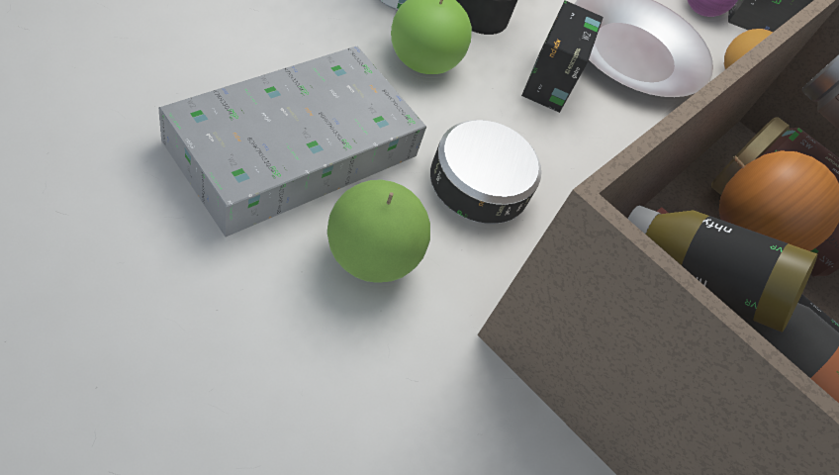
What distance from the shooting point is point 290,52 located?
2.059 ft

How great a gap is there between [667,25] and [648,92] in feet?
0.42

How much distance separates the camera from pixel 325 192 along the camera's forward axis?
546 millimetres

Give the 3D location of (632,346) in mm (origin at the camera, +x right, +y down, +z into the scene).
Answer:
(119, 61, 404)

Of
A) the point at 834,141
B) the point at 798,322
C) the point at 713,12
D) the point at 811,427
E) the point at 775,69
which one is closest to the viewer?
the point at 811,427

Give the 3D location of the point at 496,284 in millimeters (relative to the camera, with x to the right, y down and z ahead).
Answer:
(57, 35, 541)

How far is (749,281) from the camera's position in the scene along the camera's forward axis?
0.38 m

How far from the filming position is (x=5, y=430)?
40.6 centimetres

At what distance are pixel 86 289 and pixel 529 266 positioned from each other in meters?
0.28

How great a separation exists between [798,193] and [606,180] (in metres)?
0.17

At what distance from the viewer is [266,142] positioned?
1.696 ft

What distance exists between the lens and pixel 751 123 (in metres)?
0.71

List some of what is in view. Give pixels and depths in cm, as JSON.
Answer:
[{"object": "can", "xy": [485, 171], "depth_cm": 55.4}, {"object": "box", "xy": [563, 56], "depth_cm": 61.9}]

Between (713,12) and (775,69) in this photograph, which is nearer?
(775,69)

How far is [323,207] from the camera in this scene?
54.3 centimetres

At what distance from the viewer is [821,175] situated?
476 millimetres

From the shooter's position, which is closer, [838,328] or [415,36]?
[838,328]

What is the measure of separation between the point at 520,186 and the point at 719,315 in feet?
0.74
